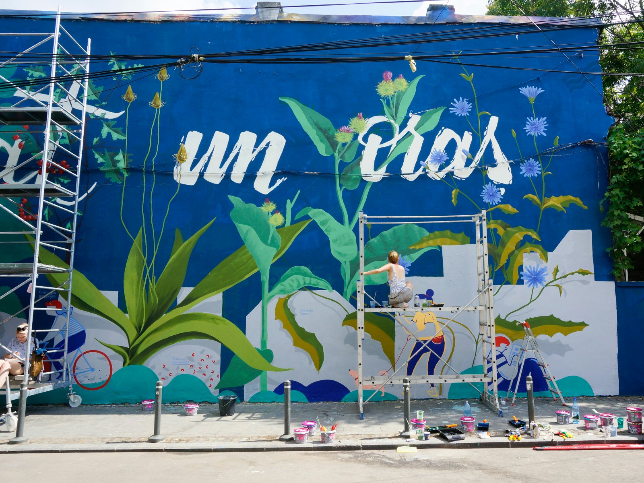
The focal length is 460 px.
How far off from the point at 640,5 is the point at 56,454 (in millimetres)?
18146

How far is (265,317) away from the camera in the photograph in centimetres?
983

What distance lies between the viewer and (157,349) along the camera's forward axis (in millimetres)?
9805

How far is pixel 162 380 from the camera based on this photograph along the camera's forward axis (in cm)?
979

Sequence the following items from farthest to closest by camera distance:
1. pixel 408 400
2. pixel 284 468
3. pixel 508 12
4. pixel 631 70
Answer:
pixel 508 12
pixel 631 70
pixel 408 400
pixel 284 468

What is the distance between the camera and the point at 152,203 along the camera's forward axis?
1020 cm

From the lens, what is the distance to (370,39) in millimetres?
10500

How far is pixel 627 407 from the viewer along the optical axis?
7.69m

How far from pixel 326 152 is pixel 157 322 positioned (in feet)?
17.1

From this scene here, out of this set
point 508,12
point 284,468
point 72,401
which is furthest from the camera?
point 508,12

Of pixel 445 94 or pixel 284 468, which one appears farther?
pixel 445 94

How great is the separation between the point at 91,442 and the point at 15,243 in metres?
5.27

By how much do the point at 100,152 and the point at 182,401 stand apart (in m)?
5.79

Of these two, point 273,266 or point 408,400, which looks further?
point 273,266

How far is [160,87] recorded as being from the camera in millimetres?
10547

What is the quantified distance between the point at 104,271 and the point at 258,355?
3.82 metres

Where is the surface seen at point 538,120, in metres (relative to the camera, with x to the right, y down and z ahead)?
(4.91, -2.74, 10.44)

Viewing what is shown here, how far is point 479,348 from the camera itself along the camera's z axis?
9.77 meters

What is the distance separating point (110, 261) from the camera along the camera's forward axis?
1005cm

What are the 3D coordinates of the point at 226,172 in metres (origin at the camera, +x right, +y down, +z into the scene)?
(-2.15, -1.53, 10.30)

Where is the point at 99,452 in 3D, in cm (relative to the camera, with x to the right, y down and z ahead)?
(-330, 313, 683)

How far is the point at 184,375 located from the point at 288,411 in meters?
3.41
